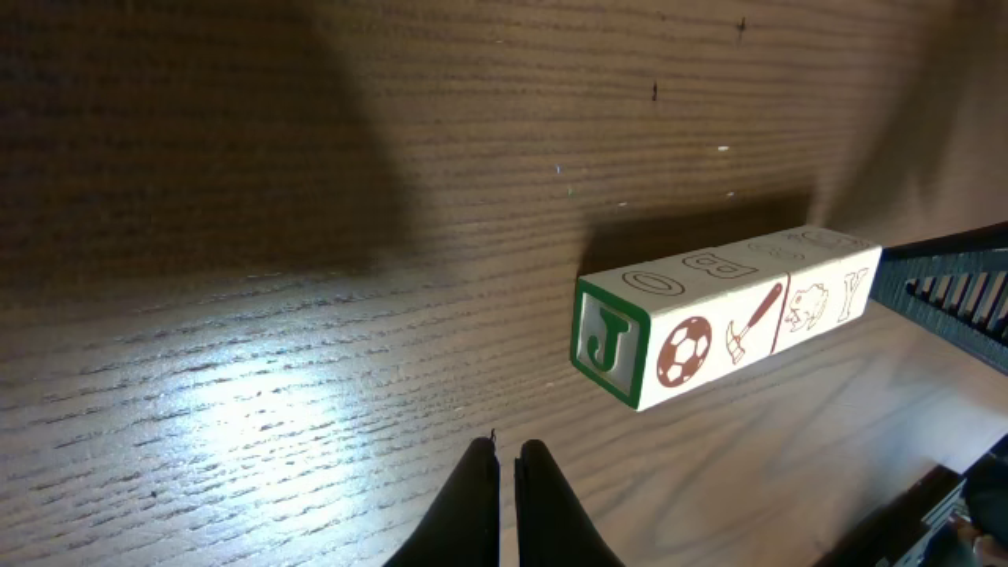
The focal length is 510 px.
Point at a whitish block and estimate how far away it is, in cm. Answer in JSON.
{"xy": [684, 315], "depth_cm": 13.2}
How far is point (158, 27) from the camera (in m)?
0.081
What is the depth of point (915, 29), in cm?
20.5
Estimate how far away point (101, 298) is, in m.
0.088
